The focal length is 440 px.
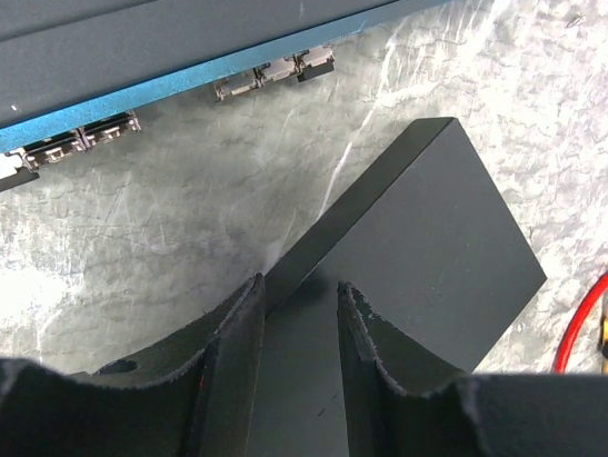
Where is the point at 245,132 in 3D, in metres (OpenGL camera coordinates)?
(-0.021, 0.035, -0.159)

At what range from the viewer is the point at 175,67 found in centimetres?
10.7

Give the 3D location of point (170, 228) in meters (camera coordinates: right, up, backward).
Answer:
(-0.047, 0.000, -0.155)

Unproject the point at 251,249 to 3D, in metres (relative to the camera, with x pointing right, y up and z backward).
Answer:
(-0.020, -0.008, -0.169)

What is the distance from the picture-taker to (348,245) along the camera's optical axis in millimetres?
156

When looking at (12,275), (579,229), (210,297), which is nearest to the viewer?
(12,275)

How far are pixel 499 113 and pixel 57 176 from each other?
0.189 meters

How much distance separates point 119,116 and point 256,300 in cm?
6.3

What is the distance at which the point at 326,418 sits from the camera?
6.52 inches

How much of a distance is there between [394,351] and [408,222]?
0.087 metres

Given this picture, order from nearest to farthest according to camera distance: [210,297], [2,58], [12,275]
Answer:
[2,58] → [12,275] → [210,297]

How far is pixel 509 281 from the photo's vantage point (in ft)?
0.641

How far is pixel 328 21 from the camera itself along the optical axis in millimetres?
120

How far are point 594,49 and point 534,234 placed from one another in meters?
0.102

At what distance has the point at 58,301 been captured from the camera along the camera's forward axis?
0.145 meters

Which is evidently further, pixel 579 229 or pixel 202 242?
pixel 579 229

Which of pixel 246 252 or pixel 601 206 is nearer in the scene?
pixel 246 252

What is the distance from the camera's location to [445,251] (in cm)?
17.6

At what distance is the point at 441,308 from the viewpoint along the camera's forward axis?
0.181m

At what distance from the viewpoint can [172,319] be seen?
16.1 centimetres

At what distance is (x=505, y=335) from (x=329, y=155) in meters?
0.150

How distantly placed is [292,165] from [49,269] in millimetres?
91

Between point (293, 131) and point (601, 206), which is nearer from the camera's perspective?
point (293, 131)
